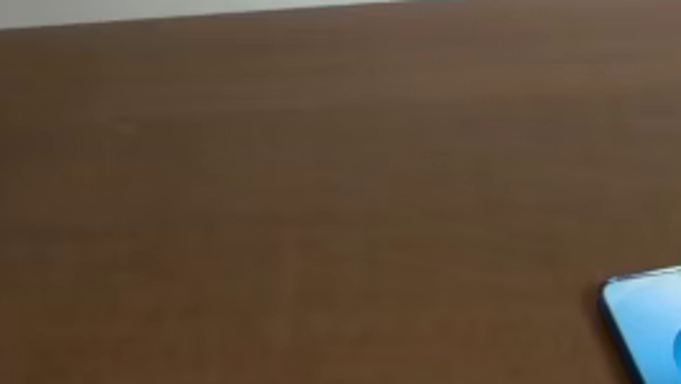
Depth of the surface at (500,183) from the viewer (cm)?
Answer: Roughly 42.3 centimetres.
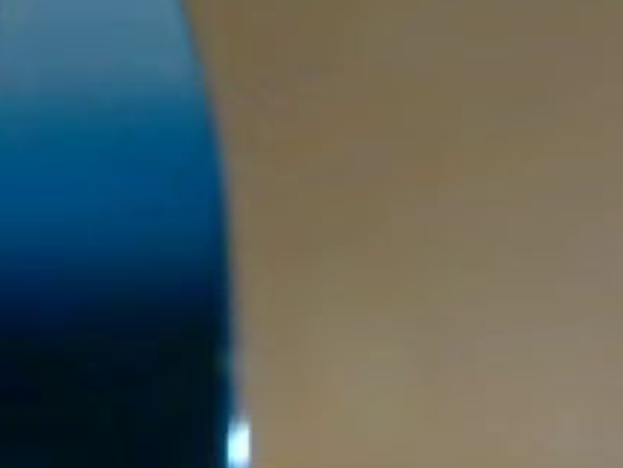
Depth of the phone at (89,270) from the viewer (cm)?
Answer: Roughly 5.1 centimetres.
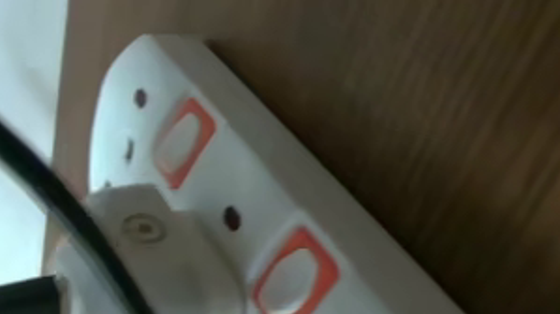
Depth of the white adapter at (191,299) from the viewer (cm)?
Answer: Roughly 13.2 centimetres.
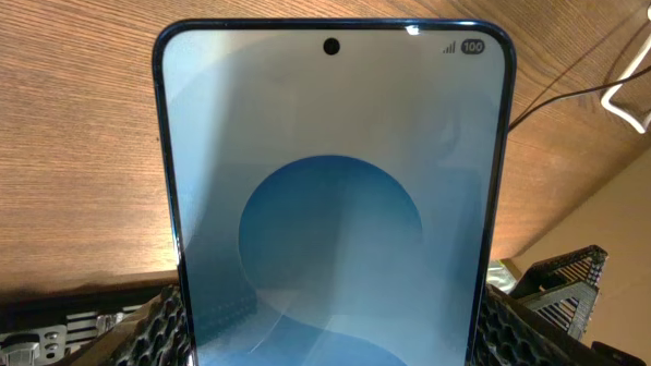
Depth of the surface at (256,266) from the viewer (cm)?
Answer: Roughly 8.5 centimetres.
